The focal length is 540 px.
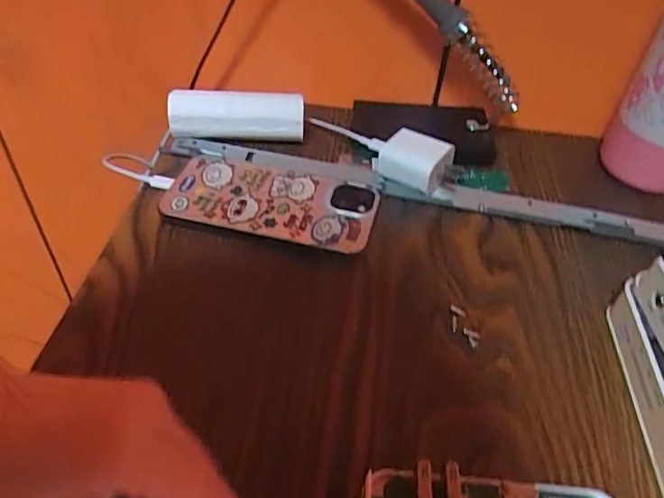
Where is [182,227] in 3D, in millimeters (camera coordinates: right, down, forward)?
(-100, -14, 361)

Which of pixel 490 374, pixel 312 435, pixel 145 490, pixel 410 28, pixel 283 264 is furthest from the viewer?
pixel 410 28

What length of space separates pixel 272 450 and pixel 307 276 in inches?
4.25

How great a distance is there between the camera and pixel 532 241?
0.37 meters

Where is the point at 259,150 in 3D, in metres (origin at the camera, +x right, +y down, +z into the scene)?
(-0.057, -0.077, 0.422)

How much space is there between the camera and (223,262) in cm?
34.3

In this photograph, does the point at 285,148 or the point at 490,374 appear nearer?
the point at 490,374

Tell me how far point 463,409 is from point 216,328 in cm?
14.3

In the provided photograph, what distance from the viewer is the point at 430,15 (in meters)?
0.39

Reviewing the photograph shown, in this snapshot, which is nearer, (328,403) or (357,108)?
(328,403)

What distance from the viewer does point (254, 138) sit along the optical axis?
423 mm

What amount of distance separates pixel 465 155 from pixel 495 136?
2.21 inches

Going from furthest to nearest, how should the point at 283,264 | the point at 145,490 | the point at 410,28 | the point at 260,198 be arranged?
1. the point at 410,28
2. the point at 260,198
3. the point at 283,264
4. the point at 145,490

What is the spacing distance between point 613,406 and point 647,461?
3.1 cm

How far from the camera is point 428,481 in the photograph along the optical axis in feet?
0.76

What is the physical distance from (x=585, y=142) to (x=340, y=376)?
1.046 ft

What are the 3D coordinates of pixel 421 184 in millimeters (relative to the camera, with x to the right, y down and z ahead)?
(63, -45, 376)

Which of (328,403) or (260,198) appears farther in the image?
(260,198)

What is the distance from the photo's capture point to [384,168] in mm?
394

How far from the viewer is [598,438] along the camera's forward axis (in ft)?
0.90

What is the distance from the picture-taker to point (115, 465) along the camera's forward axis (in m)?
0.18

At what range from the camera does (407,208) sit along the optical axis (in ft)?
1.28

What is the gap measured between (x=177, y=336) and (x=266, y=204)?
0.364ft
